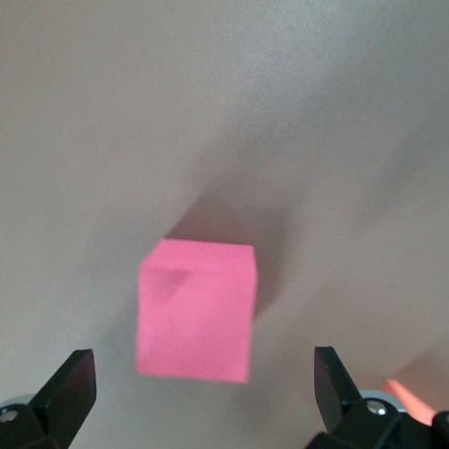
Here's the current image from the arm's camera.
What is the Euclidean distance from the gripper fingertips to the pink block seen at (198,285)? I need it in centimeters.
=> 3 cm
